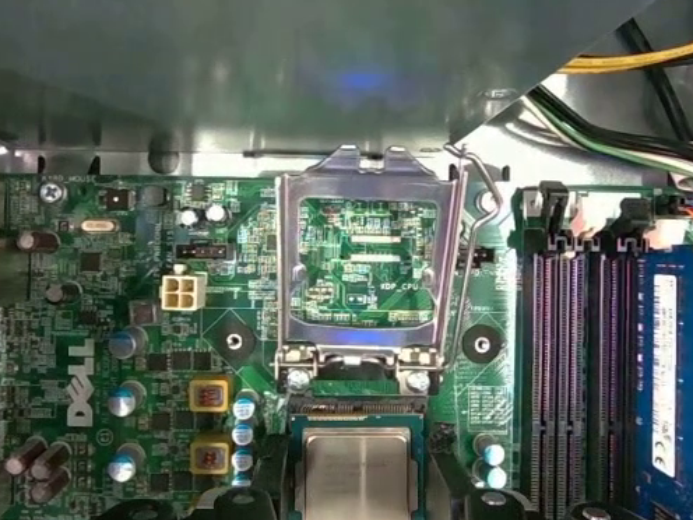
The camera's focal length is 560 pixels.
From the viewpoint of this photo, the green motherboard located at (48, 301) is fifteen centimetres away.
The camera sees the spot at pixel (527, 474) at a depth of seventeen centimetres.
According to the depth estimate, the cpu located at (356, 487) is fifteen centimetres from the camera.
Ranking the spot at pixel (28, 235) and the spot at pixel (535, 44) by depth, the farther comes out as the spot at pixel (28, 235).
